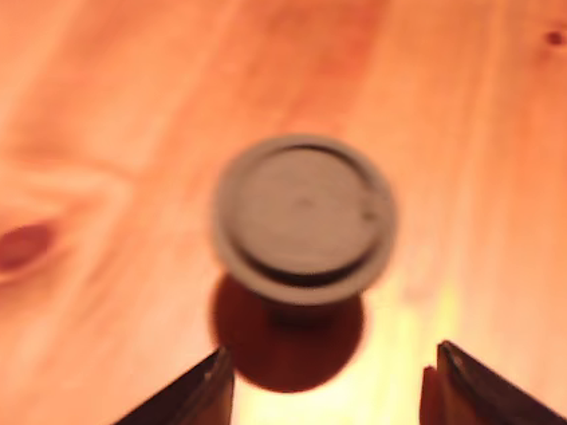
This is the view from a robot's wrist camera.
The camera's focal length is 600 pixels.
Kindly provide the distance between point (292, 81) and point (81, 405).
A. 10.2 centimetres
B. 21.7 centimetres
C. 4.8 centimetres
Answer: A
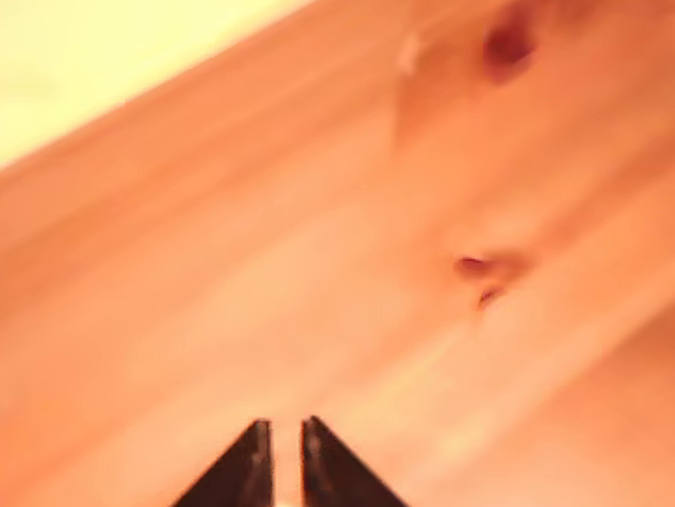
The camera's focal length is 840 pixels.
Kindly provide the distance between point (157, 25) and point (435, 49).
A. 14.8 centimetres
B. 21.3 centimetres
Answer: B
